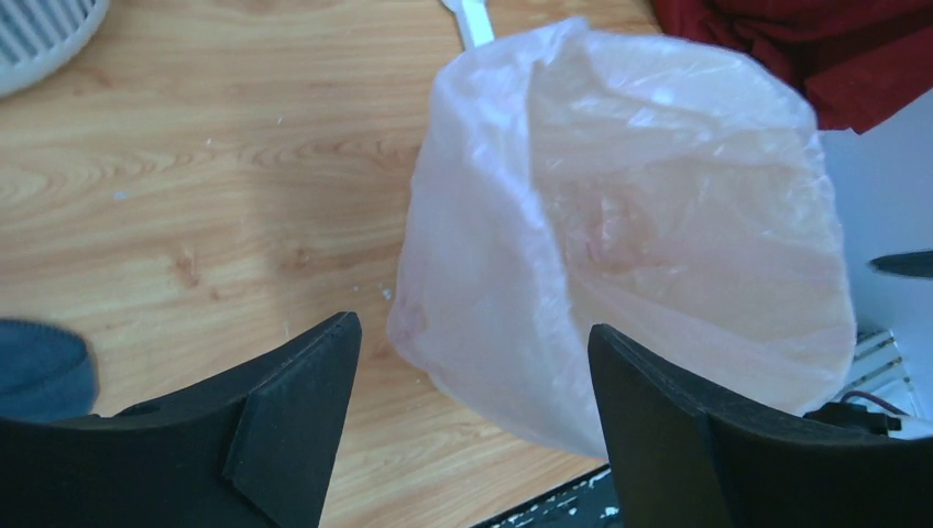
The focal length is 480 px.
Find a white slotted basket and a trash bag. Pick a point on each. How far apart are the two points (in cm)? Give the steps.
White slotted basket: at (46, 26), depth ≈ 32.8 cm
Trash bag: at (623, 187), depth ≈ 35.9 cm
Gap in the image plane ≈ 42.4 cm
Depth gap = 35.9 − 32.8 = 3.1 cm
Total distance = √(gap in the image plane² + depth gap²) = √(42.4² + 3.1²) = 42.5 cm
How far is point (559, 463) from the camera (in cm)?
47.1
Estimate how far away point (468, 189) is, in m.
0.209
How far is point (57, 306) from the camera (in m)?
0.357
